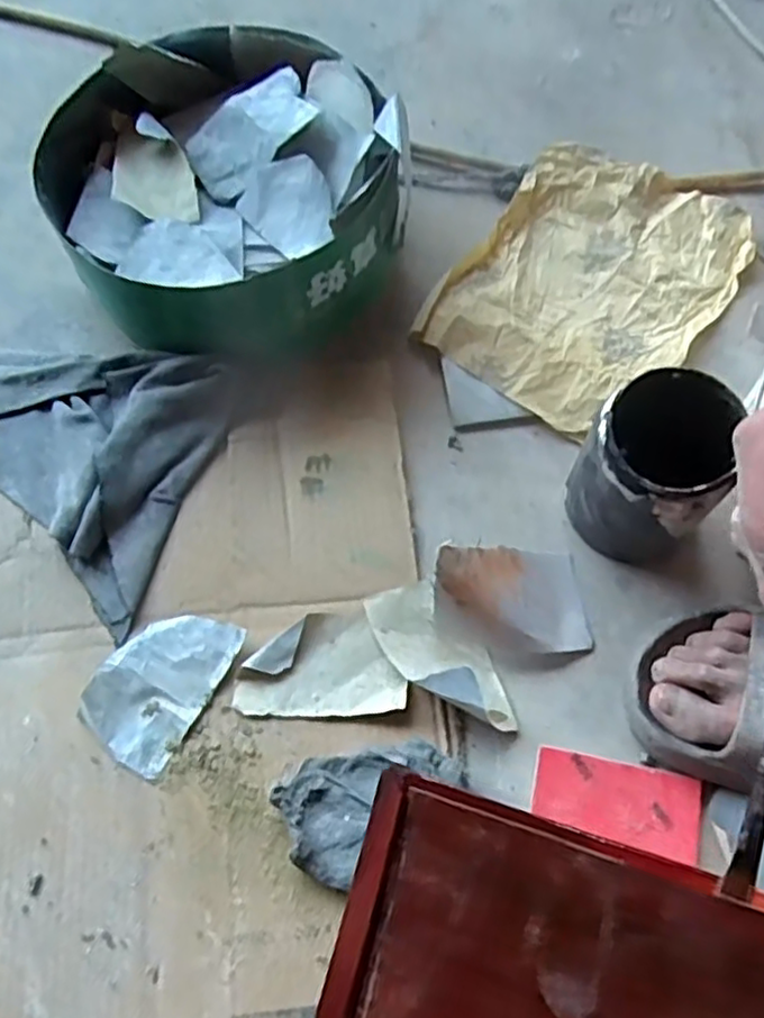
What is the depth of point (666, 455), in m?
0.443
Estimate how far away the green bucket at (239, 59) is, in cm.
59.2
